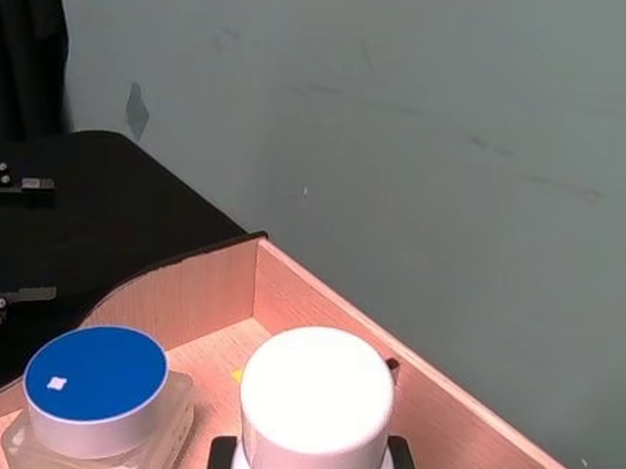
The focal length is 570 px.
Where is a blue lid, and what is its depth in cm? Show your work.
Pixel: (93, 373)
Opposite edges: (25, 382), (166, 364)
Size in the image = √((166 - 25)² + (382 - 364)²) = 142 px
Physical size ≈ 5.1 cm
Depth = focal length × physical size / size in the image = 570 × 5.1 / 142 = 20.5 cm
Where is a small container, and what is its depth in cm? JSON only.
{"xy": [96, 438], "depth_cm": 19.9}
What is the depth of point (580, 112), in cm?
29.1
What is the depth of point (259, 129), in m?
0.524
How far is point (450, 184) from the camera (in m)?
0.372
